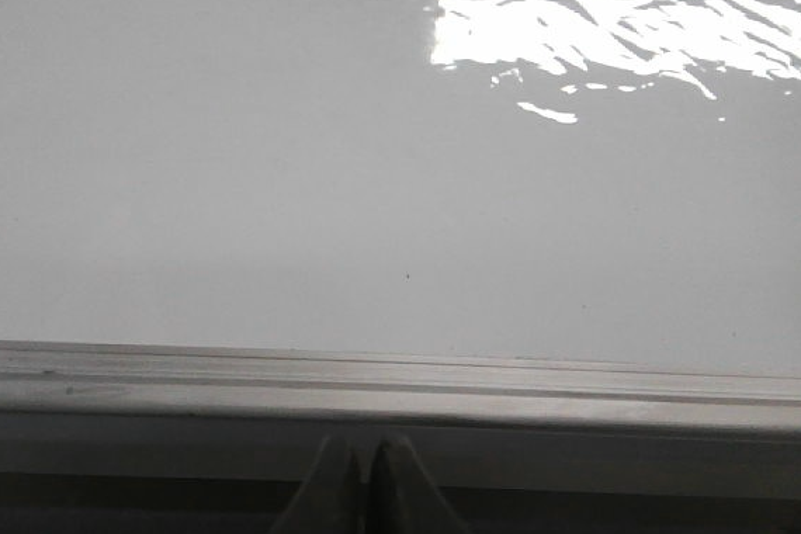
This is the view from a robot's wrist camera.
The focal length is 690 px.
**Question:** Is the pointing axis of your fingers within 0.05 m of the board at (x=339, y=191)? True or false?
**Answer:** true

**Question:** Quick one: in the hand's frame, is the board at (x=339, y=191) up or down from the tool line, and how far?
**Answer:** 0.026 m up

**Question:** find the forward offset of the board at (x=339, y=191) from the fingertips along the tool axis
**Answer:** 0.107 m

